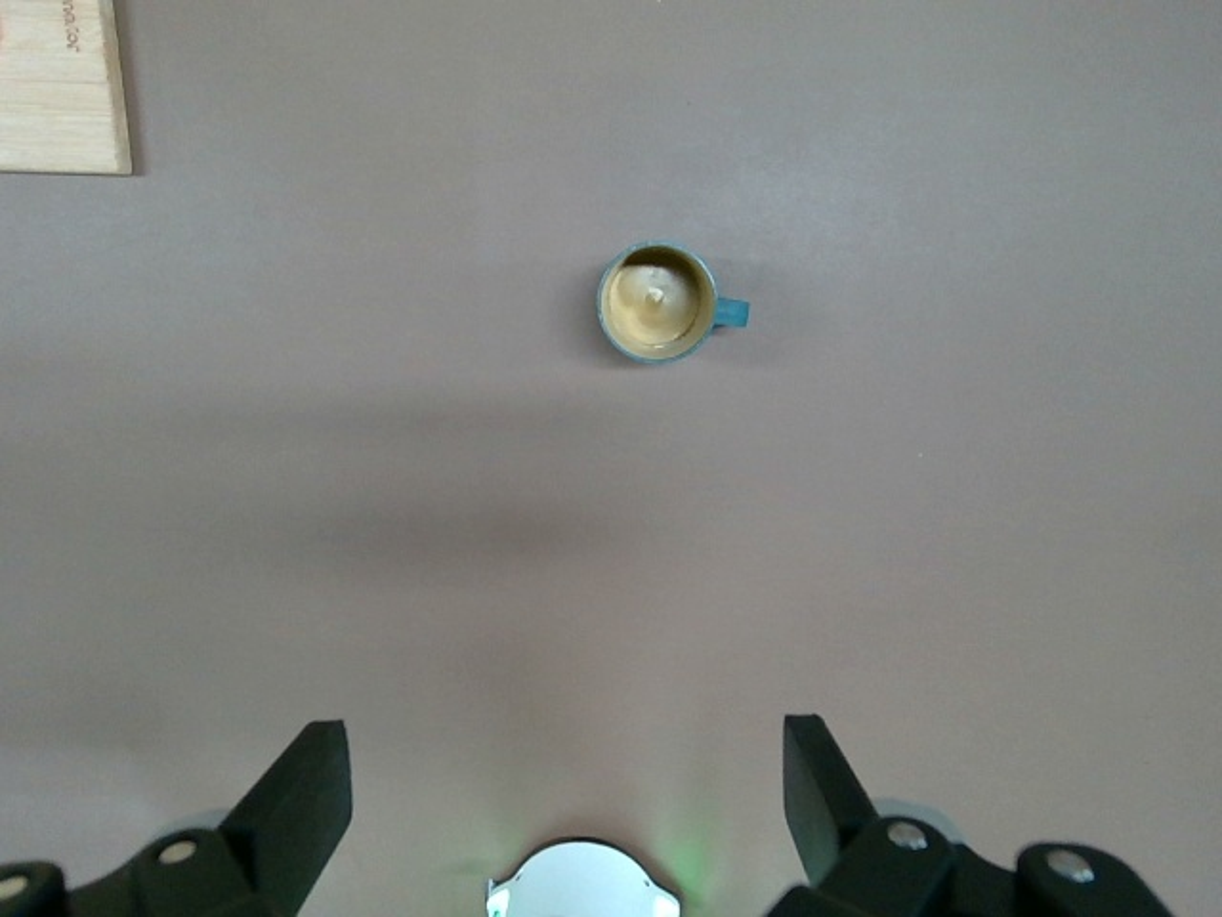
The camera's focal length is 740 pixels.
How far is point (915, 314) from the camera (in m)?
0.58
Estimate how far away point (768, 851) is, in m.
0.71
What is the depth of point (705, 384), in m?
0.61
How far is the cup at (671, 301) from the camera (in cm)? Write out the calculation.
True size: about 9.0 cm
Opposite edges: (622, 353), (705, 266)
Apparent size = sqrt((705 - 622)^2 + (353 - 266)^2) = 120 px
Distance from the camera = focal length * true size / apparent size = 740 * 9.0 / 120 = 55.5 cm
